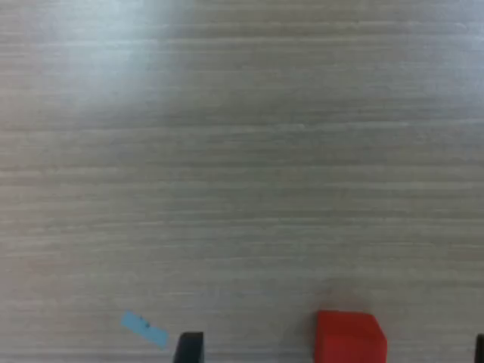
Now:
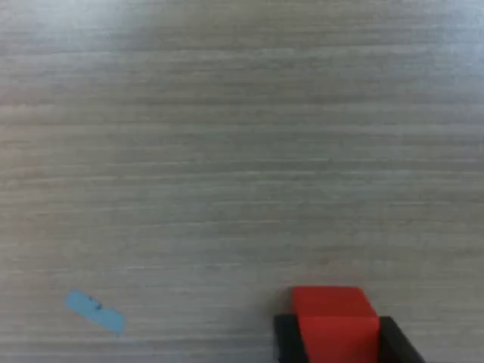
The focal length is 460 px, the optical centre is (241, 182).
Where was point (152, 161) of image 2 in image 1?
[192, 210]
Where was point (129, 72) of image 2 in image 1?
[176, 141]
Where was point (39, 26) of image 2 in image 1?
[108, 107]
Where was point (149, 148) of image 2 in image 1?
[190, 200]
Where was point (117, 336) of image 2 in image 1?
[162, 349]
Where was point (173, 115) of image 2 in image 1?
[210, 174]
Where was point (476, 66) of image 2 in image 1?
[450, 137]
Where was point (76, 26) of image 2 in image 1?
[136, 107]
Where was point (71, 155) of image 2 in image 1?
[129, 205]
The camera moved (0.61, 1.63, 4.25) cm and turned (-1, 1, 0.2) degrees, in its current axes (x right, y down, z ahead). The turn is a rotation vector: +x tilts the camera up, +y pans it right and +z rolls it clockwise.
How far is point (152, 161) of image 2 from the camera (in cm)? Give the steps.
In image 1: (192, 210)
Lens distortion: small
Without the rotation = (192, 210) rotated by (1, -1, -0.2) degrees = (184, 202)
Shift in y = 202 - 161 = 41 px
Pixels from centre = 202 - 182 = 20 px
Depth = (focal length · move down - pixels from centre · move ahead) / shift = (460 · 1.63 - 20 · 4.25) / 41 = (749.8 - 85) / 41 = 664.8 / 41 = 16.2 cm
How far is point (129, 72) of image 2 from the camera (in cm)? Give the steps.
In image 1: (176, 141)
Lens distortion: small
Without the rotation = (176, 141) rotated by (1, -1, -0.2) degrees = (168, 133)
Shift in y = 133 - 72 = 61 px
Pixels from centre = 133 - 182 = -49 px
Depth = (focal length · move down - pixels from centre · move ahead) / shift = (460 · 1.63 - (-49) · 4.25) / 61 = (749.8 - (-208.25)) / 61 = 958.05 / 61 = 15.7 cm
